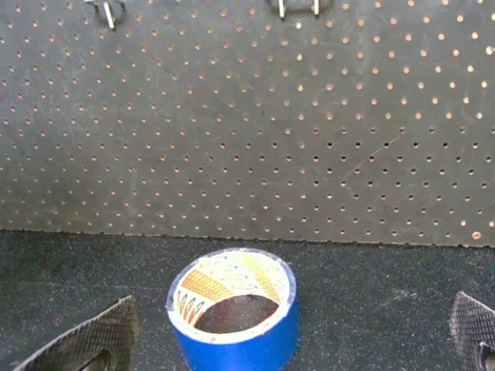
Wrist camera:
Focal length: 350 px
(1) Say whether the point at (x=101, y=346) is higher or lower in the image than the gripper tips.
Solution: lower
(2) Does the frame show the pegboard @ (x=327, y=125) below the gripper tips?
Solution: no
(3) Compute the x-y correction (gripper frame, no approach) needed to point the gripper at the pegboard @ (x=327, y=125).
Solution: 25 millimeters right / 22 millimeters down
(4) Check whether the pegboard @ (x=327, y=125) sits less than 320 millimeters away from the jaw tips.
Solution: yes
